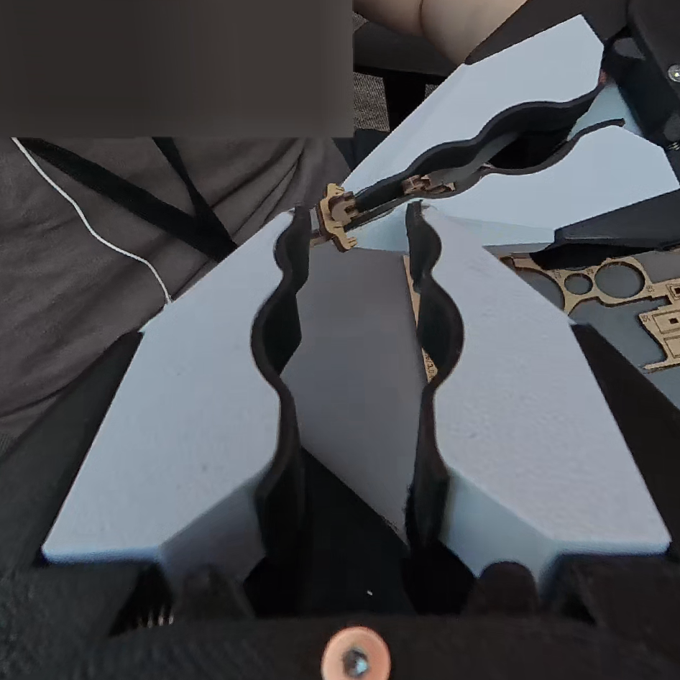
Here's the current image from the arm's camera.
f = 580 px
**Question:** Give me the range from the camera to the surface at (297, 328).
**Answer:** 113 mm.

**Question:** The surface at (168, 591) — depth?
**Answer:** 70 mm.

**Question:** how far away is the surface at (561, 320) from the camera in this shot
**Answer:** 95 mm.

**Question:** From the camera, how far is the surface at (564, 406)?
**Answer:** 81 mm.

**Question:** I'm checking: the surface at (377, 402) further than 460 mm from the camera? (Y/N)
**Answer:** N.

